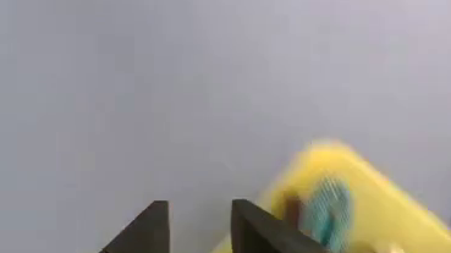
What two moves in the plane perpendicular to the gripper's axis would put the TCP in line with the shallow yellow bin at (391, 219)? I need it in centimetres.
10.4 centimetres right, 4.8 centimetres down

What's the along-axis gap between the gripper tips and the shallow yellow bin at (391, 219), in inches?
3.3 inches

